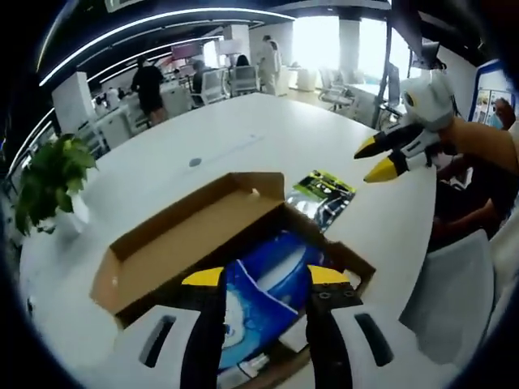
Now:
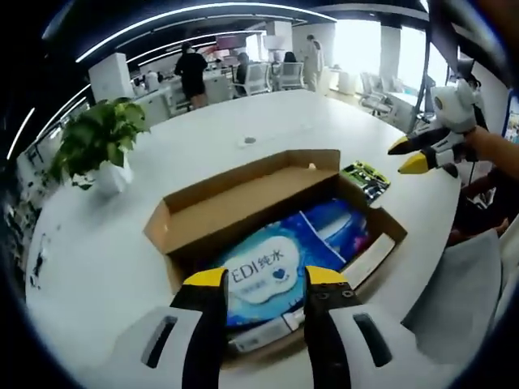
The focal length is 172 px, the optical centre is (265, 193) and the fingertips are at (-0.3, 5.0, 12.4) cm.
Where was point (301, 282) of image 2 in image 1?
[250, 335]
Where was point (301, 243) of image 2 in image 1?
[242, 296]
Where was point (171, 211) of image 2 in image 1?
[120, 259]
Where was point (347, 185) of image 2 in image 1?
[295, 215]
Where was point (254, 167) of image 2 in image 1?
[196, 197]
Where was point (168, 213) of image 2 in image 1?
[116, 262]
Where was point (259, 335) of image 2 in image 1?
[222, 381]
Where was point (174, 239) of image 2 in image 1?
[121, 296]
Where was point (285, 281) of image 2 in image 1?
[232, 336]
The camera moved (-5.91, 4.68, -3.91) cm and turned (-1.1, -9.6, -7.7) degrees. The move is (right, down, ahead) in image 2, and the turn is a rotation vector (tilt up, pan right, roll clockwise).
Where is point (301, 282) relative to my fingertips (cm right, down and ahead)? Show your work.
Same point in image 1: (250, 335)
Lens distortion: too large to triangulate
Estimated depth ≈ 19.4 cm
Right of the camera ≈ 4.5 cm
Down from the camera ≈ 11.3 cm
From the fingertips = (right, down, depth) − fingertips = (4.5, 11.3, 19.4) − (-0.3, 5.0, 12.4) = (4.8, 6.3, 7.0) cm
Between the fingers? no
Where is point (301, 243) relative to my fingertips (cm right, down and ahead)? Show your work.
Same point in image 1: (242, 296)
Lens distortion: too large to triangulate
Estimated depth ≈ 21.8 cm
Right of the camera ≈ 4.7 cm
Down from the camera ≈ 6.7 cm
From the fingertips = (right, down, depth) − fingertips = (4.7, 6.7, 21.8) − (-0.3, 5.0, 12.4) = (5.0, 1.7, 9.4) cm
Between the fingers? no
